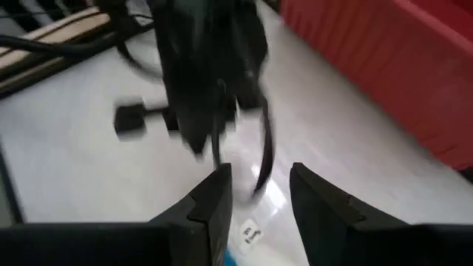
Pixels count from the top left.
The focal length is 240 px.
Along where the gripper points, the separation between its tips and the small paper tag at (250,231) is 0.244 metres.
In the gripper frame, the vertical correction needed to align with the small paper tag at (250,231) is 0.258 metres down.
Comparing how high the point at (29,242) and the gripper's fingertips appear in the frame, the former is lower.
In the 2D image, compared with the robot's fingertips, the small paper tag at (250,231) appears lower.
